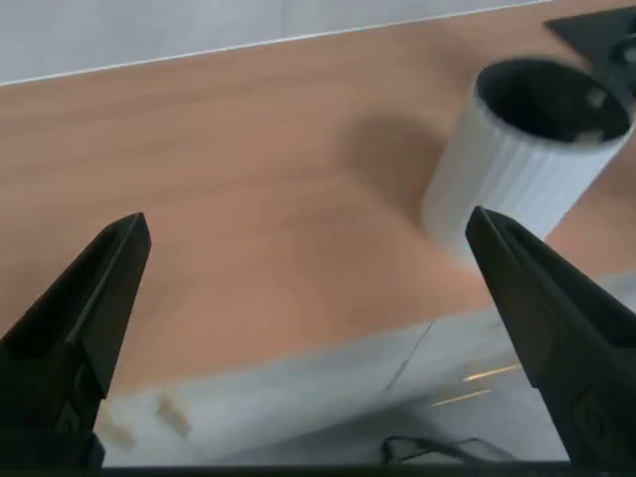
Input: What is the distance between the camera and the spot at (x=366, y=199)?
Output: 24.1 inches
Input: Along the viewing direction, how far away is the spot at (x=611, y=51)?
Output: 34.9 inches
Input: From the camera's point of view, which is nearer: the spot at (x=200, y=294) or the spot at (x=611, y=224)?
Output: the spot at (x=200, y=294)
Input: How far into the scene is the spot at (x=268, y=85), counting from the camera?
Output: 29.2 inches
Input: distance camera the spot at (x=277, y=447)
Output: 46.2 inches
